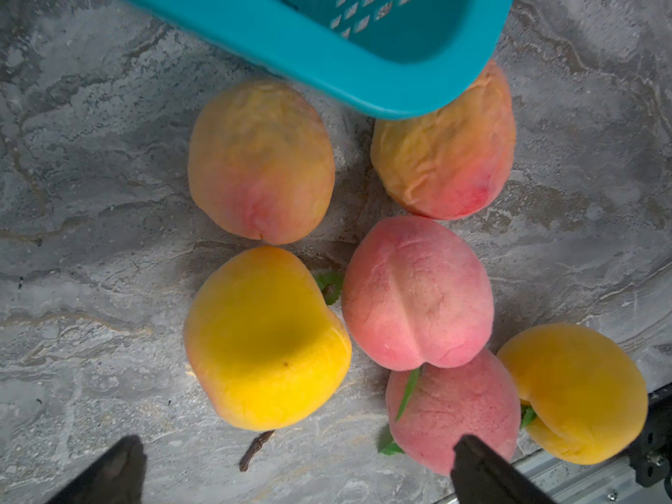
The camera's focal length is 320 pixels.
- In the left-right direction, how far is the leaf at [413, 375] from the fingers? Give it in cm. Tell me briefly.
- Just about 6.1 cm to the right.
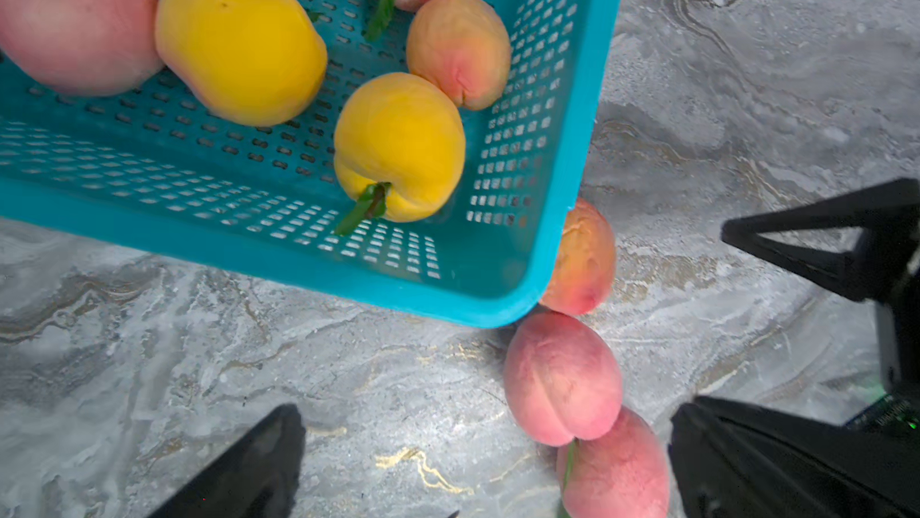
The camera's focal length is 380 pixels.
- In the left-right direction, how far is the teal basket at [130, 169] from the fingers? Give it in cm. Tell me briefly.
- Just about 18.4 cm to the left.
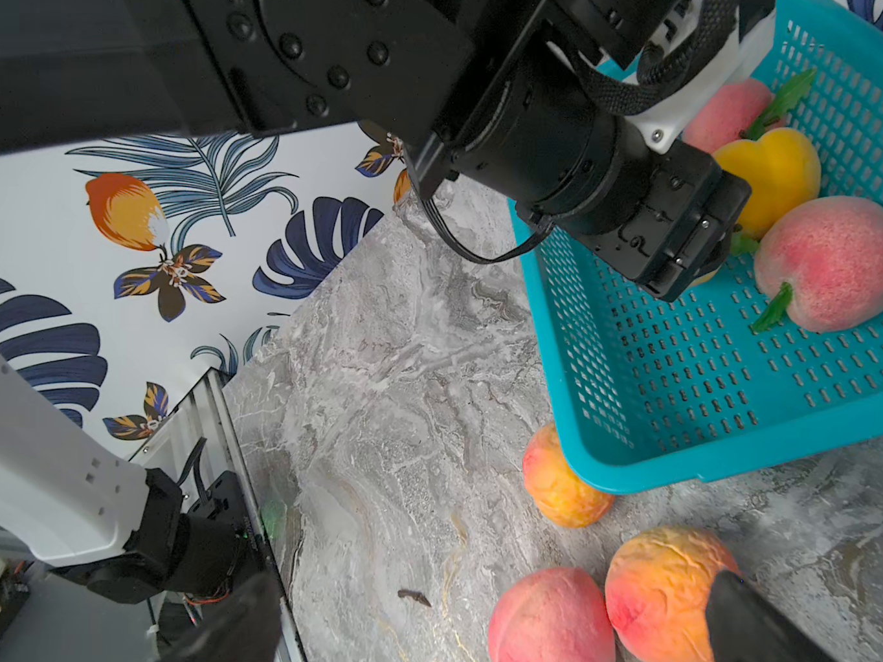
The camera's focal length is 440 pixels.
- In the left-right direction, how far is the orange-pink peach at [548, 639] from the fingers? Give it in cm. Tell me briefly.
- Just about 2.6 cm to the right.
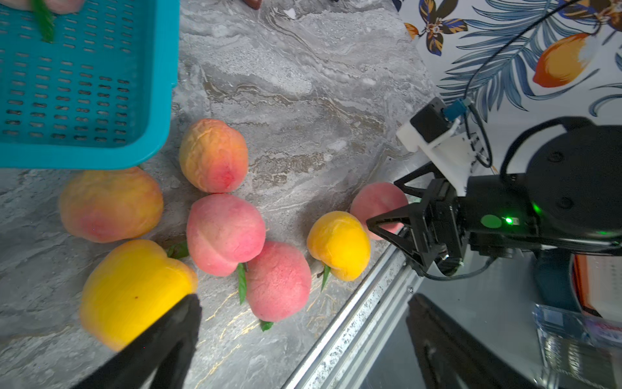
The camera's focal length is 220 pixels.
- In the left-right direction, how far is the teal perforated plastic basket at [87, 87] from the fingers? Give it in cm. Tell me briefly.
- Just about 22.3 cm to the left.
